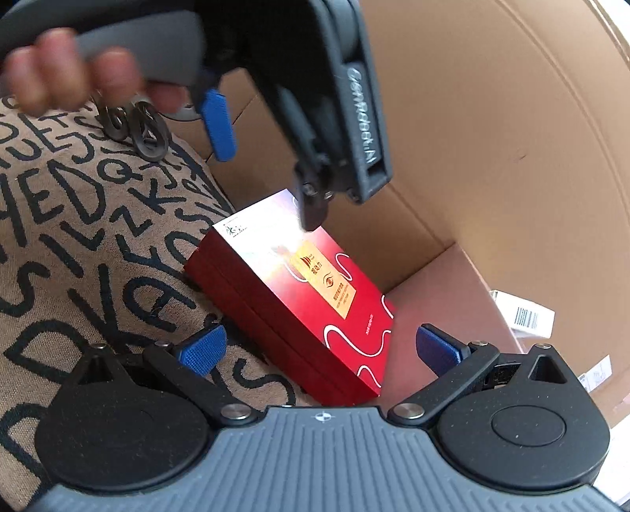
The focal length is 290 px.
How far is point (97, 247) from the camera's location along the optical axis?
12.1 centimetres

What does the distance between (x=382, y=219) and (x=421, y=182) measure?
0.157ft

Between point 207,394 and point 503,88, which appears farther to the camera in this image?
point 503,88

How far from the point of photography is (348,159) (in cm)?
9.3

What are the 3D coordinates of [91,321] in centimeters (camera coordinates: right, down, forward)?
(-10.2, 2.8, 9.8)

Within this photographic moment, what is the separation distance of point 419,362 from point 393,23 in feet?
0.883

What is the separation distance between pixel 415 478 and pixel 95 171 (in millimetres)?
218

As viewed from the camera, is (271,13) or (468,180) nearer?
(271,13)

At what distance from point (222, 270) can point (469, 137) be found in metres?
0.222

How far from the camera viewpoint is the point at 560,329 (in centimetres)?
27.2

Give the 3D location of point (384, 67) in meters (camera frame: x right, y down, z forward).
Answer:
(0.052, -0.160, 0.209)

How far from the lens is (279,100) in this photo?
0.318 ft

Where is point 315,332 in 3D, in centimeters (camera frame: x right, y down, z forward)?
(-0.4, 4.1, 15.5)

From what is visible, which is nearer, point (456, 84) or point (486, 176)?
point (456, 84)

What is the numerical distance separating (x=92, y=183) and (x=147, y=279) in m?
0.076

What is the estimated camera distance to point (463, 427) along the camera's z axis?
0.160ft

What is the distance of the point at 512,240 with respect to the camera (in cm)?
24.5

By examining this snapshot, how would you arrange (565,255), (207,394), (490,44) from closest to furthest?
1. (207,394)
2. (490,44)
3. (565,255)

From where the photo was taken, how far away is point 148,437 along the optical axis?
1.59 inches

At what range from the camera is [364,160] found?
3.66 inches

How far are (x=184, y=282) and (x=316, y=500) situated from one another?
0.487ft

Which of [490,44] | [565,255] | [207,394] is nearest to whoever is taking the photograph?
[207,394]

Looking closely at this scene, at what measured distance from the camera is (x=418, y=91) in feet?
0.695
